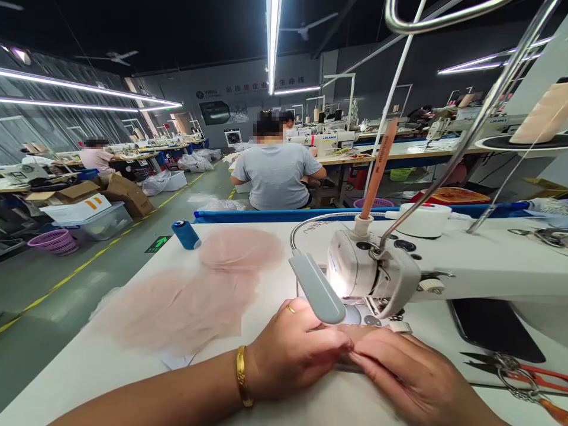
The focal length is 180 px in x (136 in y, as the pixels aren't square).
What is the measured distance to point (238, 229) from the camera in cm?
47.2

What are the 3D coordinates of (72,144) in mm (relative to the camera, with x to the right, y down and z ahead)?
(-4776, -2054, 3574)

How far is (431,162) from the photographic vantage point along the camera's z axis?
1834mm

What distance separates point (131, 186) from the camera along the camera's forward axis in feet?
6.47

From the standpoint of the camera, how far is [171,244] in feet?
1.65

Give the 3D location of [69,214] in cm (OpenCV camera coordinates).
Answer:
(-193.7, 1.3, 142.3)

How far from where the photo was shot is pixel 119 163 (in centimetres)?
251.3

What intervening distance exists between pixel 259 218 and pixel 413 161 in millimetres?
1801

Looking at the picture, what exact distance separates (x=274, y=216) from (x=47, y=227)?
106.91 inches

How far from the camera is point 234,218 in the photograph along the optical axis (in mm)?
694

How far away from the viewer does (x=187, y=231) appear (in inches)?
17.74

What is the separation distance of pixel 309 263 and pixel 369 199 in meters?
0.10

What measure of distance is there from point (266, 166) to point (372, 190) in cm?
86.8

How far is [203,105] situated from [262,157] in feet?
21.05

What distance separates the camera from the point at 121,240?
5.560 ft

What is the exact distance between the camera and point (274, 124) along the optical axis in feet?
3.41

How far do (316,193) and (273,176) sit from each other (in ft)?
3.58

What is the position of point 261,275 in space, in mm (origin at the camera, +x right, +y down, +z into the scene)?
(-51, 178, 388)
